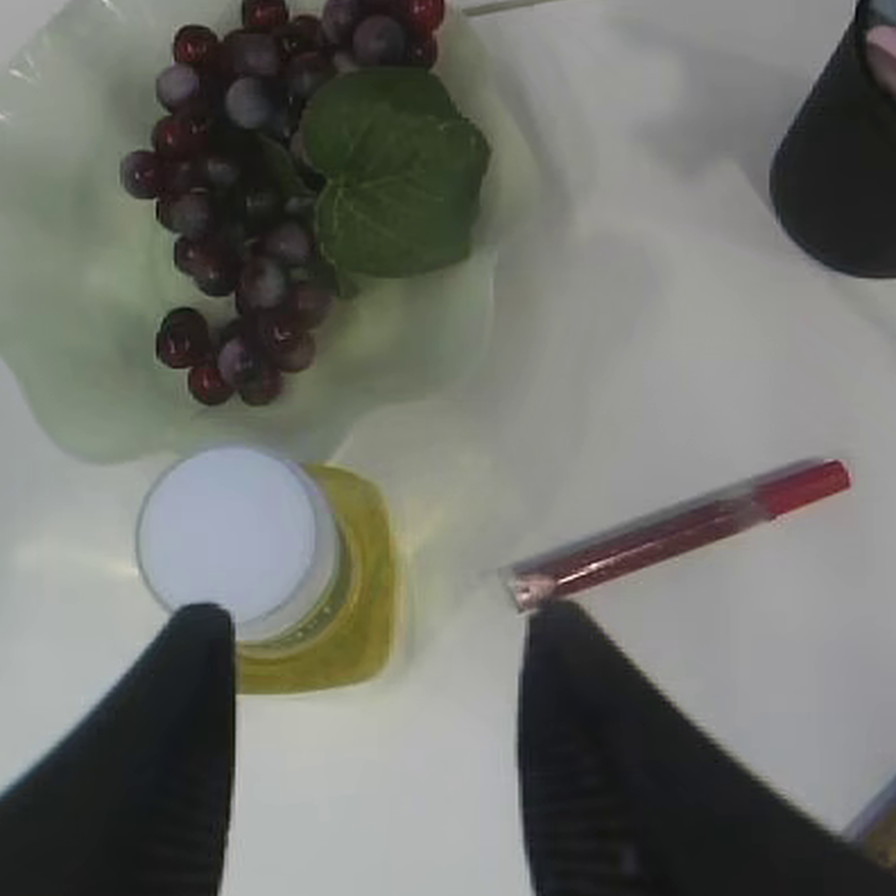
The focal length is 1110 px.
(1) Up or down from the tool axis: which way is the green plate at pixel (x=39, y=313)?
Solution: Down.
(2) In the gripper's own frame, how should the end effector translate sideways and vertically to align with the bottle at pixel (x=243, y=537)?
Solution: Left by 25 mm and down by 37 mm.
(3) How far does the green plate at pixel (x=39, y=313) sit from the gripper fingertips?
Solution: ~337 mm.
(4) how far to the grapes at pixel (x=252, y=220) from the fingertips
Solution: ~321 mm.
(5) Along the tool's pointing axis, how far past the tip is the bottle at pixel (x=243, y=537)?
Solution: ~98 mm.
